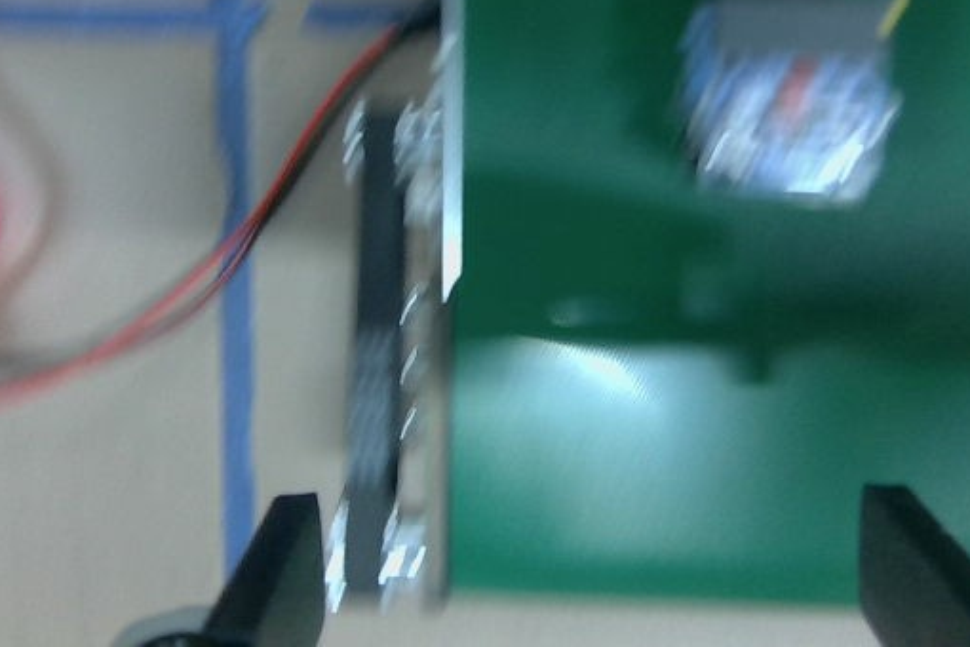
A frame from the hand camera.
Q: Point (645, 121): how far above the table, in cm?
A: approx. 7.7cm
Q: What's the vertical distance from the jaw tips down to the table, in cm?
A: approx. 11.2cm
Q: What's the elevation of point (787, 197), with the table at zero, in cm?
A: approx. 7.8cm
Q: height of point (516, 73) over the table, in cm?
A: approx. 7.6cm
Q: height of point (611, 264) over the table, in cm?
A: approx. 7.6cm
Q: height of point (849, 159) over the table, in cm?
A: approx. 8.0cm
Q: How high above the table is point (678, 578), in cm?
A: approx. 7.6cm
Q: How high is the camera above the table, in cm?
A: approx. 26.4cm
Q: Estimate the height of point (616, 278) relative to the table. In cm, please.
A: approx. 7.6cm
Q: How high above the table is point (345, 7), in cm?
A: approx. 0.0cm
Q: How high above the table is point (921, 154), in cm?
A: approx. 7.8cm
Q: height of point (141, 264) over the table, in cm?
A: approx. 0.0cm
